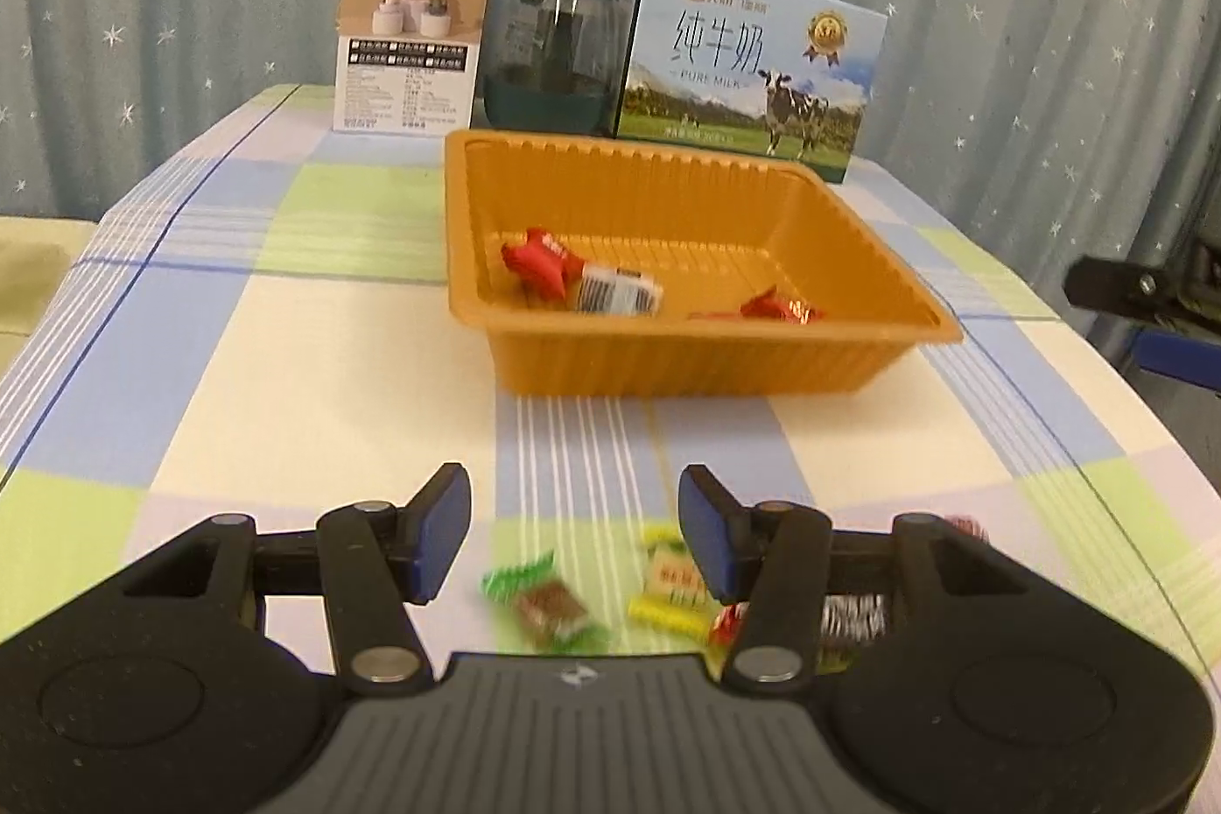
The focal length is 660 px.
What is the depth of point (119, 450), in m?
0.234
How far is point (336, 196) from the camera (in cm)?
46.2
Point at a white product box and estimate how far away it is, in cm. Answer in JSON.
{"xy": [411, 37], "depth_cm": 54.8}
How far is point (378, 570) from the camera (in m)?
0.079
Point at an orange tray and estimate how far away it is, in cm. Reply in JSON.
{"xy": [858, 256], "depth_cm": 40.3}
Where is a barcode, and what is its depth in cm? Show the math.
Pixel: (617, 291)
Opposite edges: (579, 286), (660, 303)
Size in the image = sqrt((660 - 579)**2 + (303 - 286)**2) = 83 px
True size ~ 5.0 cm
Depth = focal length * true size / size in the image = 660 * 5.0 / 83 = 39.8 cm
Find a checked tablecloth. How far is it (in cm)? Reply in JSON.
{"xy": [157, 326], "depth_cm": 30.6}
